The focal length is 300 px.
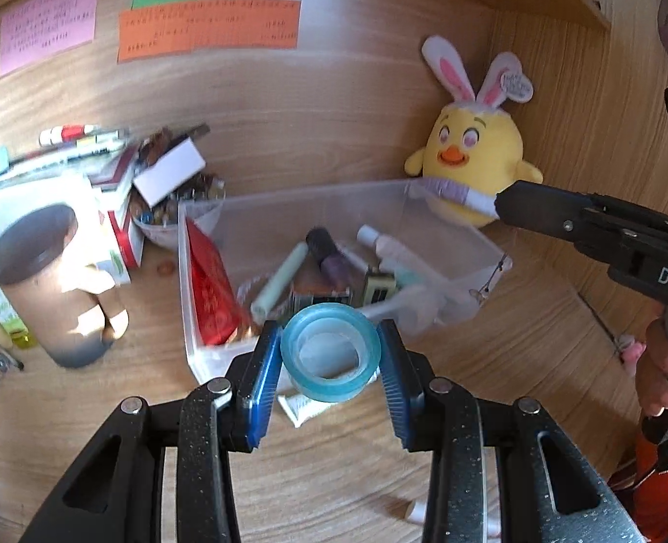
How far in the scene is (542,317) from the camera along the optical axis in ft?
0.949

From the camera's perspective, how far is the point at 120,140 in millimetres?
194

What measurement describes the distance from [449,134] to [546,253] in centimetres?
23.1

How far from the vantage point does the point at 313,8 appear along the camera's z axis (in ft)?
0.821

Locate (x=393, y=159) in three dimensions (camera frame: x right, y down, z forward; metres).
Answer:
(0.095, -0.175, 0.444)

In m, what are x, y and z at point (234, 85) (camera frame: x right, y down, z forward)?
(-0.115, -0.212, 0.285)

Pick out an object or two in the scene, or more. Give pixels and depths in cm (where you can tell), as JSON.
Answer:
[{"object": "yellow chick plush", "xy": [471, 162], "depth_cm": 33.4}, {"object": "white tube", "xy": [302, 409], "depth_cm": 19.0}, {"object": "blue tape roll", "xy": [330, 351]}, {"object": "clear plastic bin", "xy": [424, 199]}, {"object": "brown cup", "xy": [45, 279]}]

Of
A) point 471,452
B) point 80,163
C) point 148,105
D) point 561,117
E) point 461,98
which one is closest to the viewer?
point 471,452

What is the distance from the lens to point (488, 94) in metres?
0.334

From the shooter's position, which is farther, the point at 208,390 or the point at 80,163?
the point at 80,163

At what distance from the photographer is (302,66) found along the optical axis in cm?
30.0

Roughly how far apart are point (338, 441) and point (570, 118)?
0.460 meters

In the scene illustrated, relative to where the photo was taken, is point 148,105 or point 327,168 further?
point 327,168

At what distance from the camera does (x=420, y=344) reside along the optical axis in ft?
0.834

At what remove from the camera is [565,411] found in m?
0.196

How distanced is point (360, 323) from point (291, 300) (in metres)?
0.139

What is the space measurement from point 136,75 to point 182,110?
0.074m

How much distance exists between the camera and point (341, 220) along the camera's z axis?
327mm
